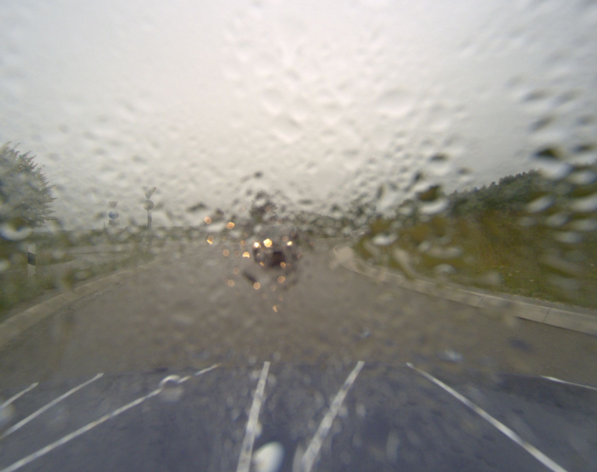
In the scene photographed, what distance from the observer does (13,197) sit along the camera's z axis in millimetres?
12787

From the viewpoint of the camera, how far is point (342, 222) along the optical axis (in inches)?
1388

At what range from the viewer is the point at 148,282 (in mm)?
7916

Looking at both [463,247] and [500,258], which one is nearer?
[500,258]

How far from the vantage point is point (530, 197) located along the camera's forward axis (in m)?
81.5

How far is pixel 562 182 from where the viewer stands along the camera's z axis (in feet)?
183

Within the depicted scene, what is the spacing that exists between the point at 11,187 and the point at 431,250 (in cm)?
2076

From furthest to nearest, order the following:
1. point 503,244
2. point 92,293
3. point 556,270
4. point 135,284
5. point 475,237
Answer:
point 475,237 > point 503,244 > point 135,284 > point 556,270 > point 92,293

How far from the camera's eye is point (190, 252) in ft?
55.5

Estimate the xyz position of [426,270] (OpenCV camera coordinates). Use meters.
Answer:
(3.28, 0.87, 7.79)

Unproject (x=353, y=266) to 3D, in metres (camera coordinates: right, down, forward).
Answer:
(1.63, 0.93, 8.97)

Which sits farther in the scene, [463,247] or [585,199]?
[585,199]

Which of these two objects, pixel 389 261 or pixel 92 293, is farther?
pixel 389 261

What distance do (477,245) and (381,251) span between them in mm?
2875

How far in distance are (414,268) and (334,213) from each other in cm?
3416

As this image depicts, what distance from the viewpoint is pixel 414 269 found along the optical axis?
323 inches

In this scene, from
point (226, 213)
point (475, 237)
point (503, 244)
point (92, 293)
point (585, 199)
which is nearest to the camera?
point (92, 293)

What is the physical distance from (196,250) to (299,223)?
1714 centimetres

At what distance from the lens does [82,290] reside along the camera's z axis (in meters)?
6.43

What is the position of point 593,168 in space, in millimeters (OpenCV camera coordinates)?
(50013, -11709, 53417)

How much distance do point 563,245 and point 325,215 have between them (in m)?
34.4

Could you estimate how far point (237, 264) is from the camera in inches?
433

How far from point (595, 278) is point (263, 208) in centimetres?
2800
